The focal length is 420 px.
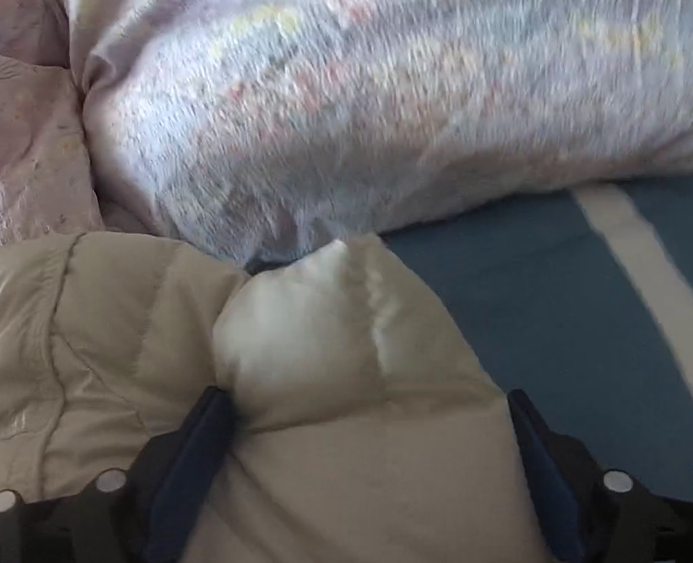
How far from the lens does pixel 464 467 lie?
87 mm

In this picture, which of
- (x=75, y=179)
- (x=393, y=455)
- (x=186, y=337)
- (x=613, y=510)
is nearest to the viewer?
(x=613, y=510)

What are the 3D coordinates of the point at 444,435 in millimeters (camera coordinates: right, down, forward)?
(23, 36, 92)

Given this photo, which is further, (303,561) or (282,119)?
(282,119)

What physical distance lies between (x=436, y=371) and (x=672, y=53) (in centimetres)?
16.3

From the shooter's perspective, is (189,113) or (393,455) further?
(189,113)

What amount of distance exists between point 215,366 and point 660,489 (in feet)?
0.495

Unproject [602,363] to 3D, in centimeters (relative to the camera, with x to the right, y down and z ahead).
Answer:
(9.7, 3.1, 13.5)

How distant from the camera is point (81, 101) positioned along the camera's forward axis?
201 mm

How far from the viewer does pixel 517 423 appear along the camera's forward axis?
9.4cm

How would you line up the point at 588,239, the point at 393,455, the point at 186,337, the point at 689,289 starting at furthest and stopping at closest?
the point at 588,239 > the point at 689,289 > the point at 186,337 > the point at 393,455

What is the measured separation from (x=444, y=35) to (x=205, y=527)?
169 mm

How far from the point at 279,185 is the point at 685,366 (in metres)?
0.184

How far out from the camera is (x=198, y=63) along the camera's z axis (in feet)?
0.507

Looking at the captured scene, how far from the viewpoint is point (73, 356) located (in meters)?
0.101

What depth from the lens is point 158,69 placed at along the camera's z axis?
16.5 centimetres

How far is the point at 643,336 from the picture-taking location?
134 mm

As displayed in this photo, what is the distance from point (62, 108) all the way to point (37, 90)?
2.4cm

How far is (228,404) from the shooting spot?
0.339ft

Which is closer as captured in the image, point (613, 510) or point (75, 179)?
point (613, 510)

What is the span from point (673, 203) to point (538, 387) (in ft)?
0.418

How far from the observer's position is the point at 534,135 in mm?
149

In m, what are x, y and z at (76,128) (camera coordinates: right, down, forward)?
(-0.158, -0.089, 0.195)
